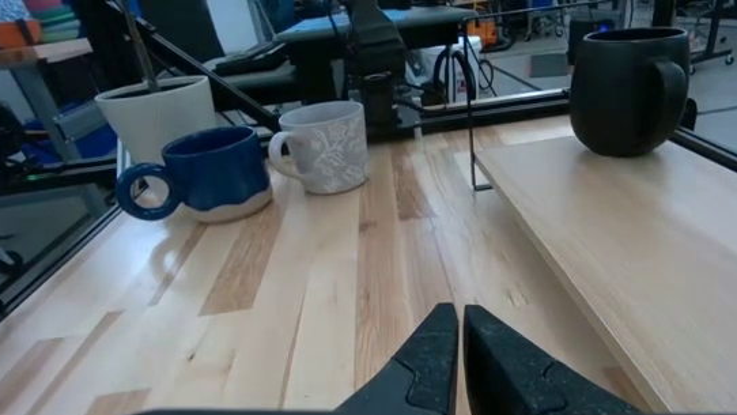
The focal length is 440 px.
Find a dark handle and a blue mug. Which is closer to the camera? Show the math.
Dark handle: at (672, 74), depth ≈ 37.0 cm
Blue mug: at (212, 174), depth ≈ 50.5 cm
Compare the depths: 37.0 < 50.5
Closer: dark handle
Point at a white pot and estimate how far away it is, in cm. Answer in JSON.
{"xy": [151, 117], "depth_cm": 54.8}
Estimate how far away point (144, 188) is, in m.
0.593
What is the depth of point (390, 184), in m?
0.583
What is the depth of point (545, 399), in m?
0.061
